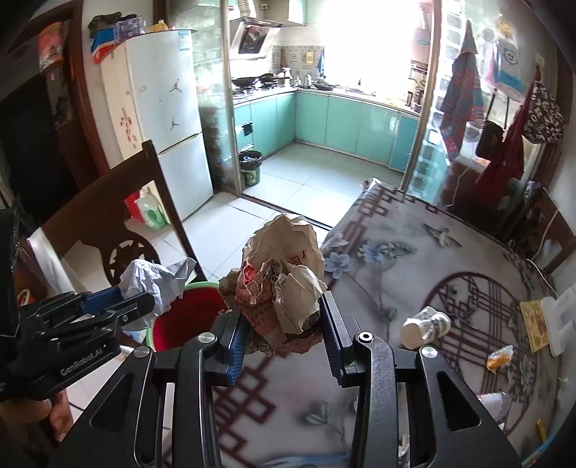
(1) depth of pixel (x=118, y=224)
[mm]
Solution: 426
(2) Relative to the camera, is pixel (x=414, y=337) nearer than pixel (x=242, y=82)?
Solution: yes
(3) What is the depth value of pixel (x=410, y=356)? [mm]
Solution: 65
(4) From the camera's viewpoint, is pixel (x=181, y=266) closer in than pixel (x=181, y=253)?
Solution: yes
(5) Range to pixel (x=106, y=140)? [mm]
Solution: 1200
